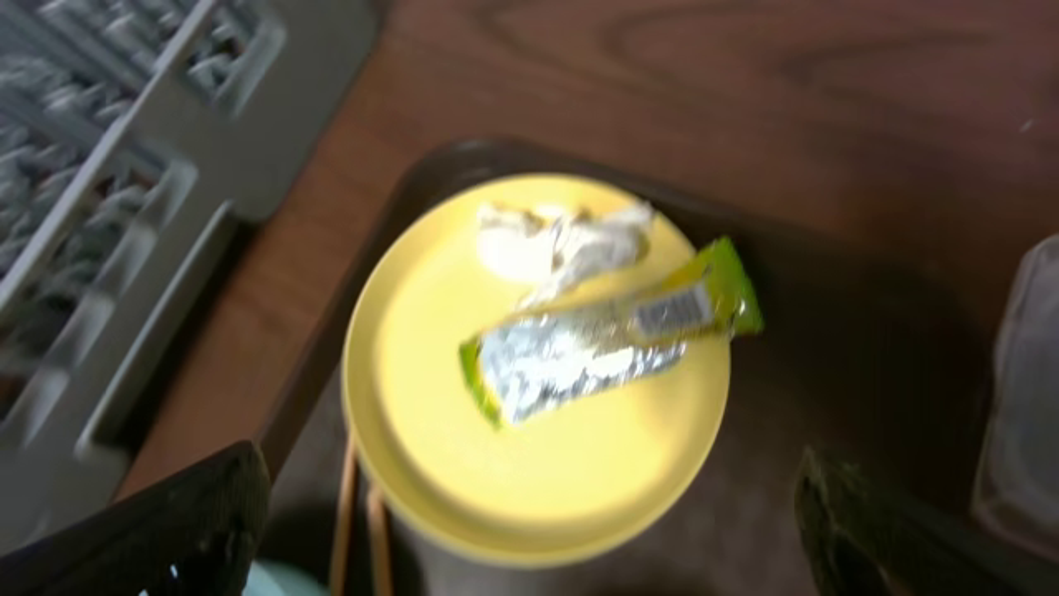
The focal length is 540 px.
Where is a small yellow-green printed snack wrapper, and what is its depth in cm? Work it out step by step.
Location: (556, 355)
Opposite edges: (470, 387), (749, 283)
Span in pixels = √((749 − 470)² + (387 − 283)²) = 298 px
Physical span ≈ 13.5 cm
Distance = focal length × physical span / span in pixels = 540 × 13.5 / 298 = 24.5 cm
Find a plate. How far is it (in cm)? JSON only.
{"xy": [531, 495], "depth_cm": 25.0}
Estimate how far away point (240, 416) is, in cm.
29.7
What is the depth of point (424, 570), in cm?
25.3
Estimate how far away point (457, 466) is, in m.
0.260
